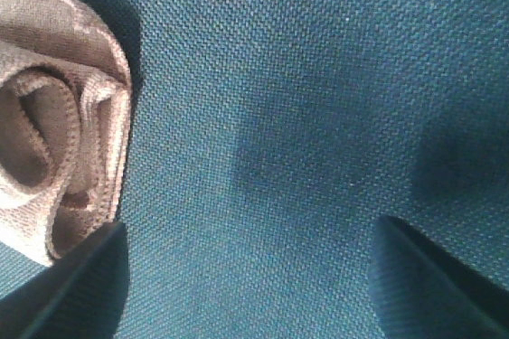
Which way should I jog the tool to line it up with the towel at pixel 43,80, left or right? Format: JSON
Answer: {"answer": "left"}
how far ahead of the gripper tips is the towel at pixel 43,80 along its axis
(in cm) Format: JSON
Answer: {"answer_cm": 3.7}
